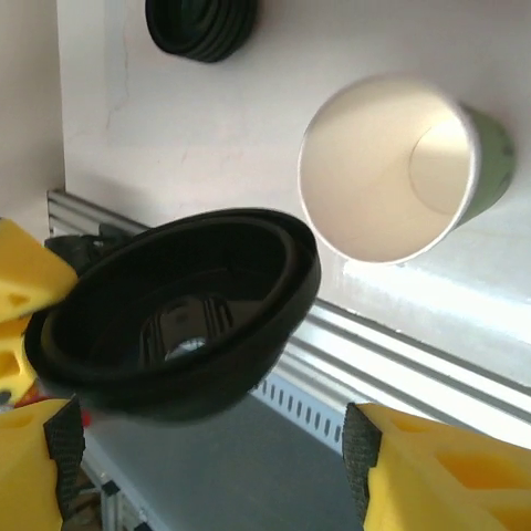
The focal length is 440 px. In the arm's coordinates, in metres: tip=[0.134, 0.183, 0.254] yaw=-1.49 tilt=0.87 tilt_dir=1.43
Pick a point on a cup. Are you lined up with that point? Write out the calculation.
Cup: pixel (402, 163)
Spot straight below the gripper: (249, 401)
Error right in the image ≈ -0.083 m (as if seen from straight overhead; perspective puts the point's pixel right of the landing spot)
Error up in the image ≈ 0.041 m
Image right, in the arm's axes = (cos(yaw), sin(yaw)) = (cos(-1.49), sin(-1.49)) = (0.081, -0.997)
Image up, in the arm's axes = (-sin(yaw), cos(yaw)) = (0.997, 0.081)
Move = error right · image right + error up · image up = -0.083 · (0.081, -0.997) + 0.041 · (0.997, 0.081) = (0.034, 0.086) m
Target = tip + move = (0.134, 0.183) + (0.034, 0.086) = (0.168, 0.269) m
Distance to move = √(0.034² + 0.086²) = 0.092 m
Lined up (within 0.02 m)? 0.092 ≥ 0.02, so no
